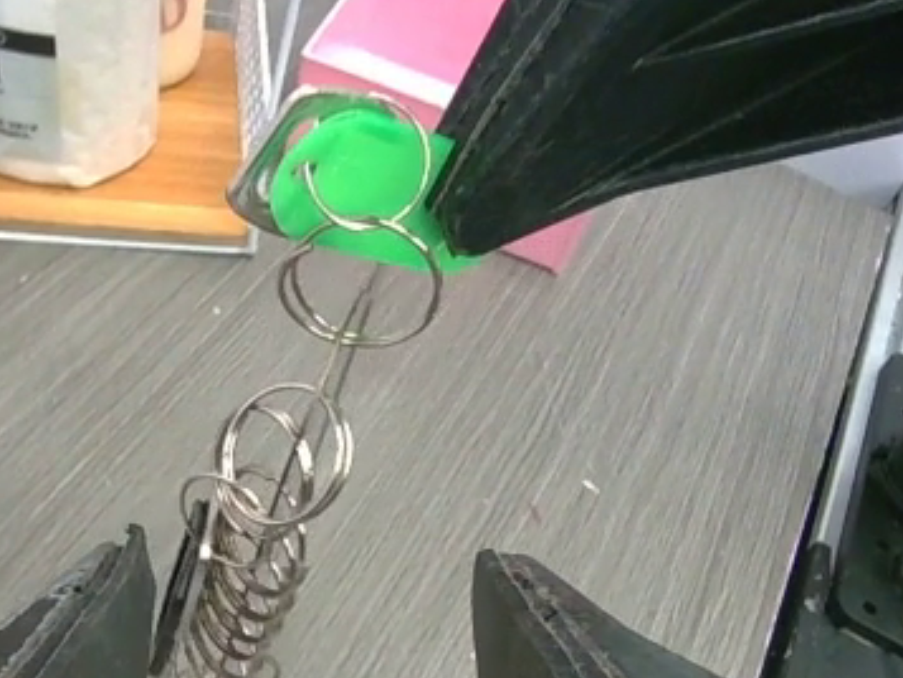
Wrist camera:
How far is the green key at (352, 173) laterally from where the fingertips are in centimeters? Right 0.5 cm.
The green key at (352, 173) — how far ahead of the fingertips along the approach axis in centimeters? Approximately 3.9 cm.
